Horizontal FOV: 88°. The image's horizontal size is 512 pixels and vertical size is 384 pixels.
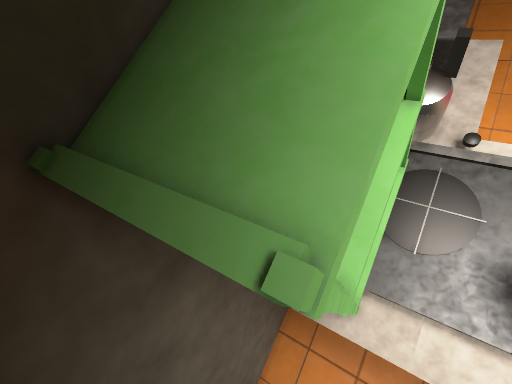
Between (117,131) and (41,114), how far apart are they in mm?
117

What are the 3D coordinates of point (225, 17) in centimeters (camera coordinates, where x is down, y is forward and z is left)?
(-28.5, 43.5, 5.0)

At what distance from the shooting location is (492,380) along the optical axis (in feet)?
2.68

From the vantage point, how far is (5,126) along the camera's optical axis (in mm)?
381

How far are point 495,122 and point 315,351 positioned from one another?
2.06m

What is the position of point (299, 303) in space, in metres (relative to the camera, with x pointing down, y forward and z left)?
(0.078, 0.186, -0.030)

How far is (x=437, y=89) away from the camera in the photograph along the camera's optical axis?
97.6 centimetres

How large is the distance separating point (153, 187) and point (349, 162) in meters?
0.21

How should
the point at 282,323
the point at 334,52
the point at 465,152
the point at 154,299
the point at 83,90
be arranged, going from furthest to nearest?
the point at 282,323, the point at 465,152, the point at 154,299, the point at 83,90, the point at 334,52

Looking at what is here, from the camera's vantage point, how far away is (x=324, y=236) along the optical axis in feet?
0.78

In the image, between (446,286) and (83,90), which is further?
(446,286)

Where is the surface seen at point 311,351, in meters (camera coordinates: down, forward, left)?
(1.065, 1.782, -0.371)

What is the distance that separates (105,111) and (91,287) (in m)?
0.37

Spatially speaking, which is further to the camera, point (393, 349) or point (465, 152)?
point (465, 152)

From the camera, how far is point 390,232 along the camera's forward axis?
1013 millimetres

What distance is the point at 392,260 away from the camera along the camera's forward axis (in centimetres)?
98.9

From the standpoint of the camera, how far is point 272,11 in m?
0.40

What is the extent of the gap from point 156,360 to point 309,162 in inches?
33.71

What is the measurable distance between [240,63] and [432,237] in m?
0.94

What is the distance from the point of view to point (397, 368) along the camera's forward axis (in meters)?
1.59

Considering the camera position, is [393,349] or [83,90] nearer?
[83,90]

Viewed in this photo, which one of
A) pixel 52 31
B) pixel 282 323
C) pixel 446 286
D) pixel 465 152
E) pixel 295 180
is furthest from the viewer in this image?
pixel 282 323

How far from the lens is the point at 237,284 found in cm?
114.3
